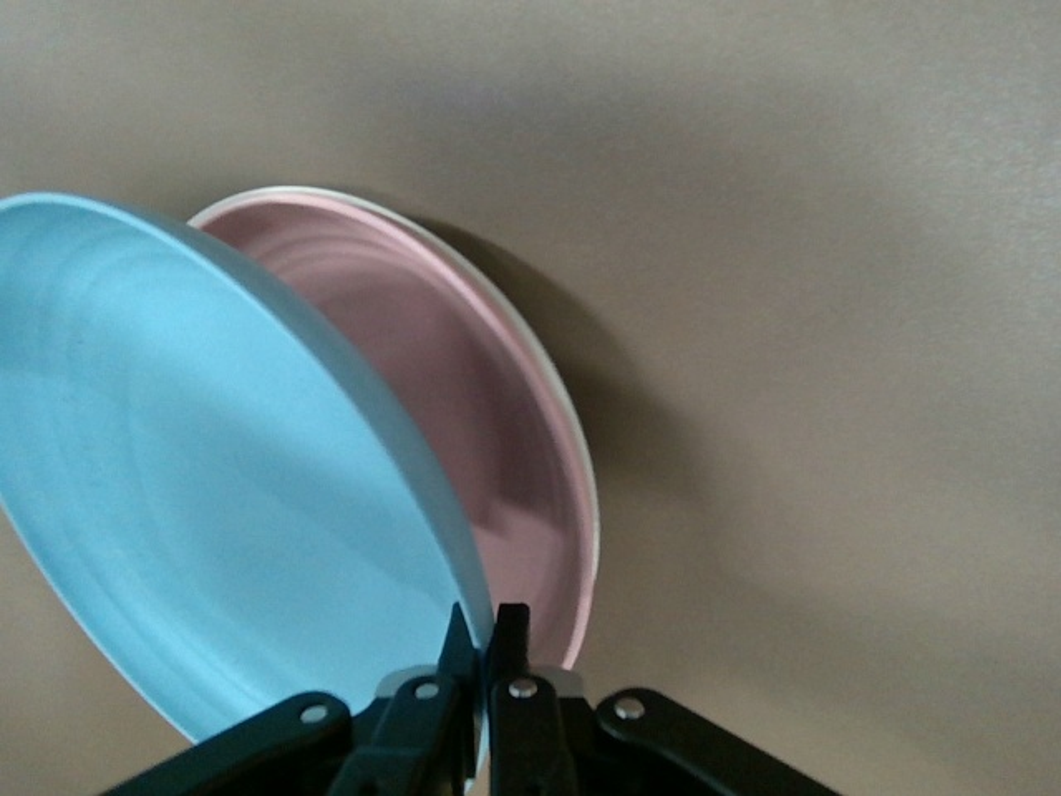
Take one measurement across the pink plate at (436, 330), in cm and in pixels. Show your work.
True span ≈ 13.9 cm
Opposite edges: (291, 187), (595, 577)
Apparent span = √((595 - 291)² + (577 - 187)²) = 494 px
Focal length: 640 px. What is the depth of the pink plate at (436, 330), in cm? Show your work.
Distance = focal length · true span / apparent span = 640 · 13.9 / 494 = 18.0 cm
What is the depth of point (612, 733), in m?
0.105
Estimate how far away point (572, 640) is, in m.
0.181
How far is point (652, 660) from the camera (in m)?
0.227
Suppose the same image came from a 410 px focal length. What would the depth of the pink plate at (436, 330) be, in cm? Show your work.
Distance = focal length · true span / apparent span = 410 · 13.9 / 494 = 11.5 cm
